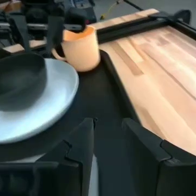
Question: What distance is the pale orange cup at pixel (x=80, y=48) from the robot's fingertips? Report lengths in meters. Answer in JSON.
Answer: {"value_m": 0.315}

